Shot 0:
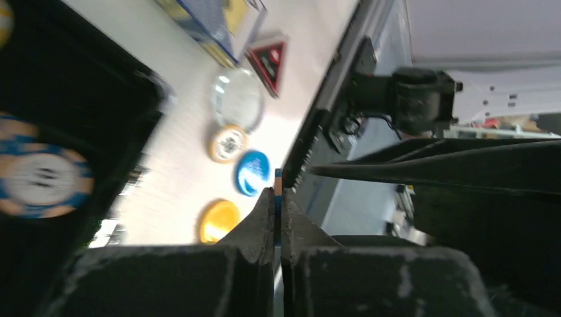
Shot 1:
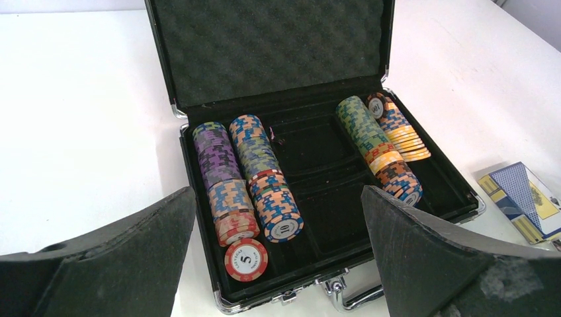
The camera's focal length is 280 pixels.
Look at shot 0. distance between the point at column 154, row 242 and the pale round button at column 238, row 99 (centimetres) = 15
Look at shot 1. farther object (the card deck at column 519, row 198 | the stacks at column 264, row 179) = card deck
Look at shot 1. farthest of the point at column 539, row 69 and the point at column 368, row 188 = point at column 539, row 69
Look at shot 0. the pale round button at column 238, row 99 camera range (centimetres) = 27
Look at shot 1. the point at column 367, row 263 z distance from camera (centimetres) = 30
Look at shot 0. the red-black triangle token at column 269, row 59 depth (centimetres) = 29
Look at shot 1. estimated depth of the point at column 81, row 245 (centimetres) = 8
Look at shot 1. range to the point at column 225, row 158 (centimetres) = 30
